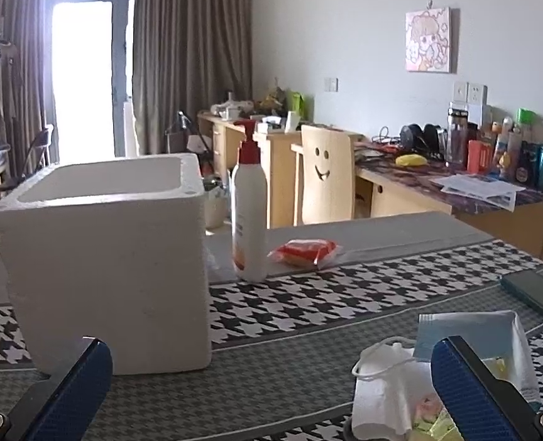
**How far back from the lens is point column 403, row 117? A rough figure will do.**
178 centimeters.

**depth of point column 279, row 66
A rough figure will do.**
309 centimeters.

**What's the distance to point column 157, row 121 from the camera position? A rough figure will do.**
359 centimeters.

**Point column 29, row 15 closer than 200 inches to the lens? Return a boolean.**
True

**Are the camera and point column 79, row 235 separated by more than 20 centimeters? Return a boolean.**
True

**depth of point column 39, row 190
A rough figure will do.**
31 centimeters.

